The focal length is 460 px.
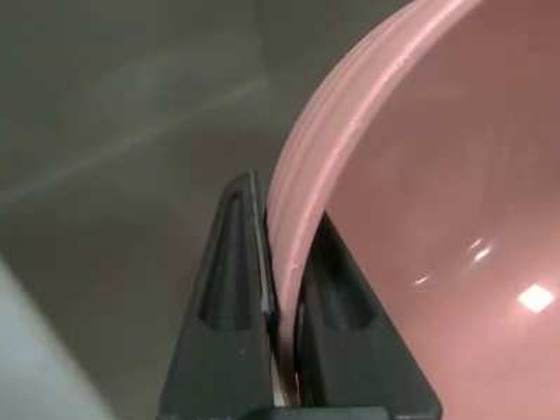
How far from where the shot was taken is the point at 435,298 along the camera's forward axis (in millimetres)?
158

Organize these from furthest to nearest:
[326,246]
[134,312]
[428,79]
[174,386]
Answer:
1. [134,312]
2. [428,79]
3. [326,246]
4. [174,386]

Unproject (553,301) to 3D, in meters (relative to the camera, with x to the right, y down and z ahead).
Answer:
(0.089, 0.030, 0.158)

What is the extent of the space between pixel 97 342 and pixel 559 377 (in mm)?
326

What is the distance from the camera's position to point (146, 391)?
1.116ft

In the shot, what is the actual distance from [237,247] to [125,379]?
1.022ft

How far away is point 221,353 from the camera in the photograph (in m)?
0.066

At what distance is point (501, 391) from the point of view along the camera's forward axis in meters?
0.150

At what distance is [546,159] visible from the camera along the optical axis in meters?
0.152

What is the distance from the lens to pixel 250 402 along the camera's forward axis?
60 mm

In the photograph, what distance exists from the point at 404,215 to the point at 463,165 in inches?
0.97

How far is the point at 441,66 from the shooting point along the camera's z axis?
124mm

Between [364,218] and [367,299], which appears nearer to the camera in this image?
[367,299]

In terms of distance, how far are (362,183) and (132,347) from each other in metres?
0.298

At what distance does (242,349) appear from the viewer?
6.7 centimetres

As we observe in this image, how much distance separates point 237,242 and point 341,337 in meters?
0.026

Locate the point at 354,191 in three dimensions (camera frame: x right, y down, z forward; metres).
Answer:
(0.021, -0.005, 0.133)

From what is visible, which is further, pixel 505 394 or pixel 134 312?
pixel 134 312

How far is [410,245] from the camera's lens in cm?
15.2

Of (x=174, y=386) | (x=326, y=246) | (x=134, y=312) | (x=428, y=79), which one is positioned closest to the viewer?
(x=174, y=386)

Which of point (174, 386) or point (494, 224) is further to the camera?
point (494, 224)

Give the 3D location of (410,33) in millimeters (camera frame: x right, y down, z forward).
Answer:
(22, -30, 81)
